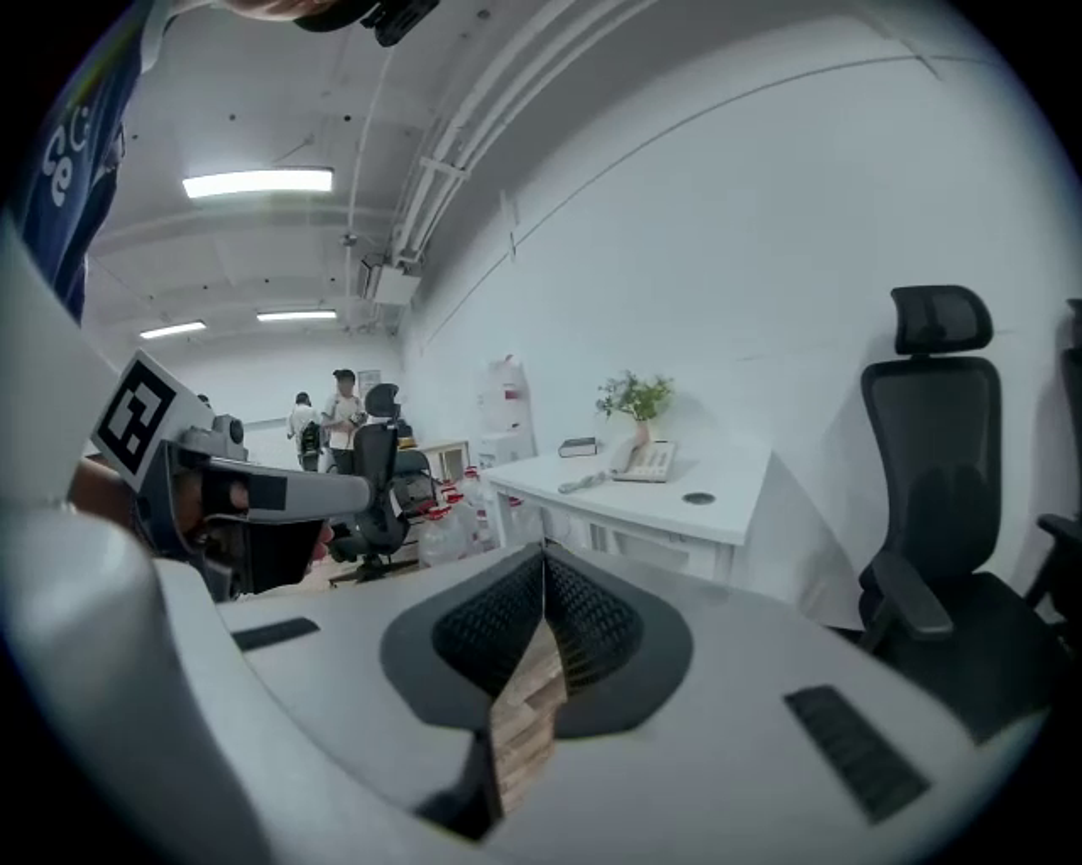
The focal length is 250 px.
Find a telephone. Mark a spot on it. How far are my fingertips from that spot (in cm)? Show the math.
Where the fingertips would meet: pixel (523, 545), depth ≈ 10.7 cm
Telephone: pixel (648, 463), depth ≈ 66.2 cm
Forward = object depth − fingertip depth = 66.2 − 10.7 = 55.5 cm
Right of the fingertips ≈ 30.5 cm
Down from the fingertips ≈ 5.3 cm
Distance = √(forward² + right² + down²) = √(55.5² + 30.5² + 5.3²) = 63.5 cm
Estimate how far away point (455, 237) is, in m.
2.416
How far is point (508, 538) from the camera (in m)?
0.995
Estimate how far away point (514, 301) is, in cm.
172.3
